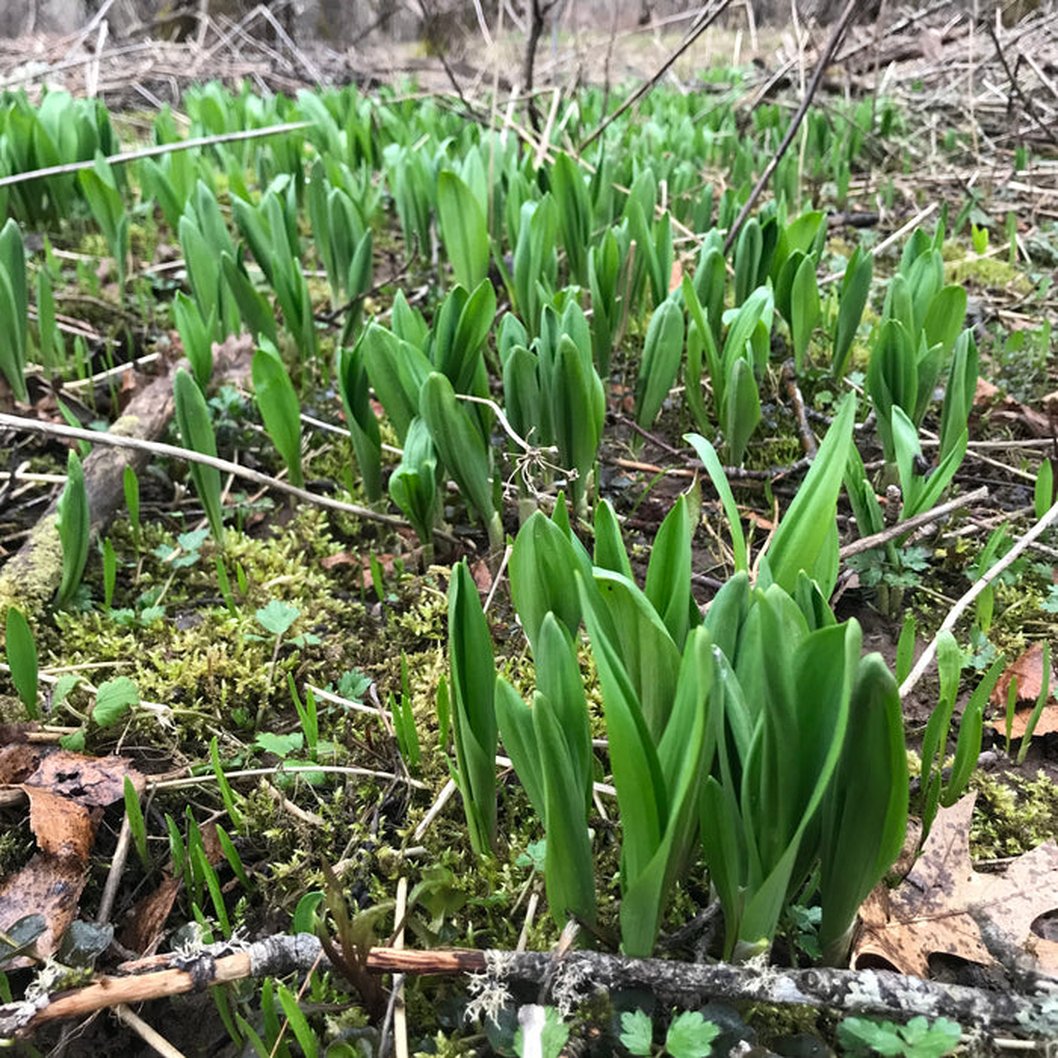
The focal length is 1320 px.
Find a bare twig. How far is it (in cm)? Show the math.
Position in the image: (912, 523)
Opposite edges: (841, 555), (987, 490)
Span in pixels = √((987 - 841)² + (555 - 490)²) = 160 px
True span ≈ 8.8 cm
Distance = focal length × true span / span in pixels = 1320 × 8.8 / 160 = 72.6 cm
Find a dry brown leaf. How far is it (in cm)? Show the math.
Position in the image: (85, 777)
Opposite edges: (34, 773), (144, 783)
Span in pixels = √((144 - 34)² + (783 - 773)²) = 110 px
True span ≈ 5.3 cm
Distance = focal length × true span / span in pixels = 1320 × 5.3 / 110 = 63.6 cm
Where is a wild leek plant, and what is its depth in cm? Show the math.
Position in the image: (798, 762)
Opposite edges: (801, 578), (829, 949)
Span in pixels = √((829 - 801)² + (949 - 578)²) = 372 px
True span ≈ 13.6 cm
Distance = focal length × true span / span in pixels = 1320 × 13.6 / 372 = 48.3 cm
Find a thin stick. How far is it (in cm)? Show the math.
Position in the image: (575, 963)
Opposite edges: (0, 1008), (1051, 1001)
Span in pixels = √((1051 - 0)² + (1008 - 1001)²) = 1051 px
True span ≈ 39.5 cm
Distance = focal length × true span / span in pixels = 1320 × 39.5 / 1051 = 49.6 cm
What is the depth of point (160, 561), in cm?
84.8
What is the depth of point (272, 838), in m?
0.615
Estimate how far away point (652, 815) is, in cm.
47.3
